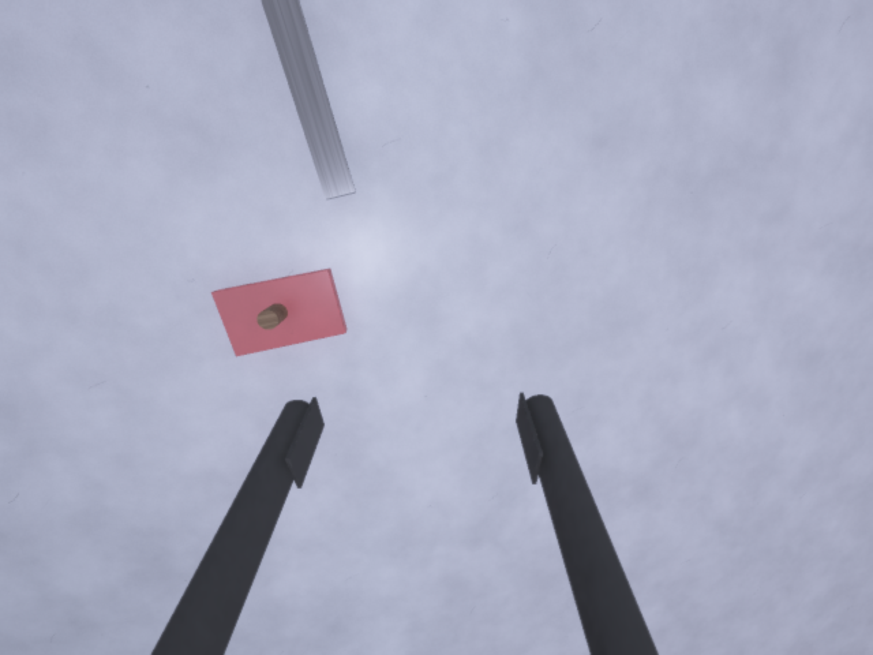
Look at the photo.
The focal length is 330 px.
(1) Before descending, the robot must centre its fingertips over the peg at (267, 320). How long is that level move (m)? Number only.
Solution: 0.083
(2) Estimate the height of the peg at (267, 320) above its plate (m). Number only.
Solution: 0.020
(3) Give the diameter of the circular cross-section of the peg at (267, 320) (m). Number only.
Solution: 0.012
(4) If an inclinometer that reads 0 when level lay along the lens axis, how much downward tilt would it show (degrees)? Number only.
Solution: 72
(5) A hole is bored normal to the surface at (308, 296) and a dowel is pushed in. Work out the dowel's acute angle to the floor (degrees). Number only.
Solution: 90
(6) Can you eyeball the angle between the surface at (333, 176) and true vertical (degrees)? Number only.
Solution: 90
